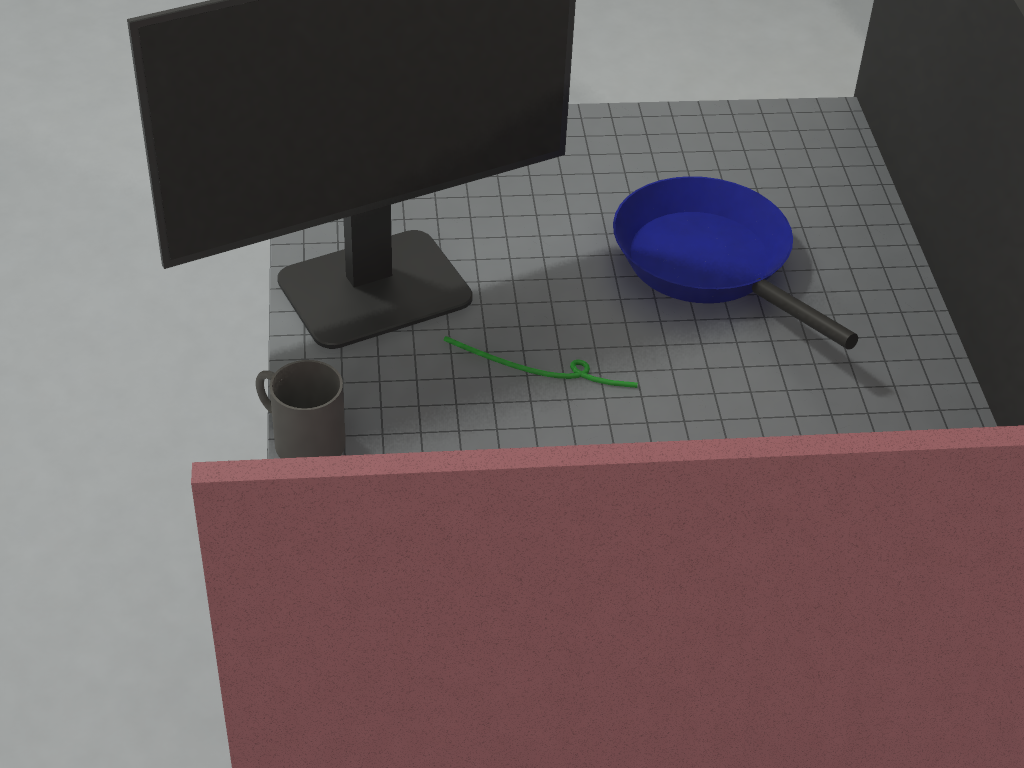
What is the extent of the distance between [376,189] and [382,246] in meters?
0.103

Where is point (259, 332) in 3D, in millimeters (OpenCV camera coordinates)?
(-494, -101, 3265)

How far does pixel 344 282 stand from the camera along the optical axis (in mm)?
2173

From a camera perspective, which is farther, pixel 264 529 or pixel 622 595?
pixel 622 595

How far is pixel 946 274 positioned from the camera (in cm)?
219.0

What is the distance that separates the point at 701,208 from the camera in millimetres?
2316

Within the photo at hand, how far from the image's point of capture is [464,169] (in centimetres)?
211.2

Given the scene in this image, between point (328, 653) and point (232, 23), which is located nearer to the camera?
point (328, 653)

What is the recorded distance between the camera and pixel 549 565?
1.264 metres

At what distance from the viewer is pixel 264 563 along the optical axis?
1.231m

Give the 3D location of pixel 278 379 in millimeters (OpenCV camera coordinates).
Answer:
(-270, -5, 1928)

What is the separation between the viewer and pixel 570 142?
243.3 cm

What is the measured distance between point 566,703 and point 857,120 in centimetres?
137.4

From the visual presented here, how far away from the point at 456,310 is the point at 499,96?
0.281 metres

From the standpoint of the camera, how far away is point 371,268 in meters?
2.160

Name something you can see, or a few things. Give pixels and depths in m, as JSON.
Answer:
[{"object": "mug", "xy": [305, 423], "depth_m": 1.894}, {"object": "monitor", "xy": [343, 134], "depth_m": 1.984}]

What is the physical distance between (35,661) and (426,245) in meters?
1.011

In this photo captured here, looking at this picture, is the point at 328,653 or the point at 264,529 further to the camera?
the point at 328,653
